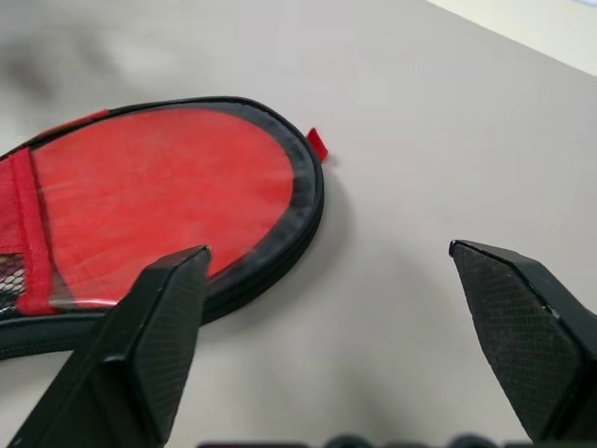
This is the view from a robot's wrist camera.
Looking at the spot at pixel <583, 308> and the spot at pixel <287, 405>, what sits nearer the lens is the spot at pixel <583, 308>.
Measured from the camera, the case seen at <159, 206> is 7.9in away.
When the spot at pixel <303, 261> and the spot at pixel <88, 348> are compared by distance to the camera, the closer is the spot at pixel <88, 348>.
